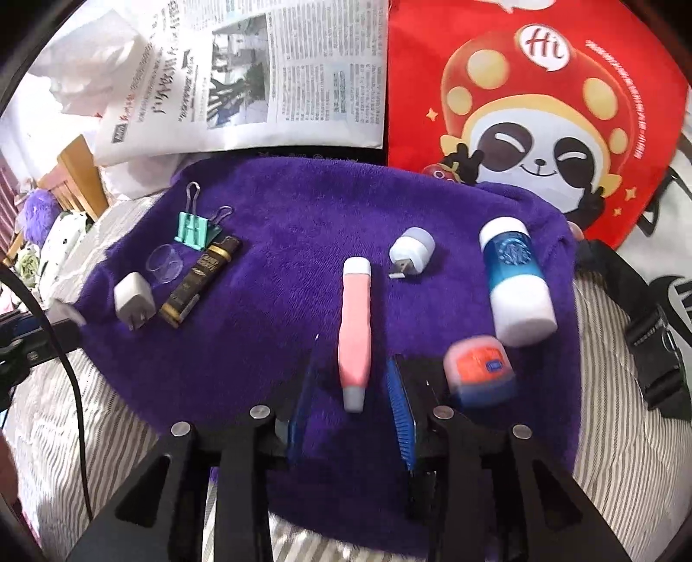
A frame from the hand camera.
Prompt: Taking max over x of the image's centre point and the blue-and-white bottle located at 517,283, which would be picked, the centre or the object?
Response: The object

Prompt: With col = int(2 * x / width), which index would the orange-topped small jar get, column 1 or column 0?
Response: Column 1

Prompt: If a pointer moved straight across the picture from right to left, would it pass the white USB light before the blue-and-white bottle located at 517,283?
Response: No

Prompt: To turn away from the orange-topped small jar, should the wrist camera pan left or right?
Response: Left

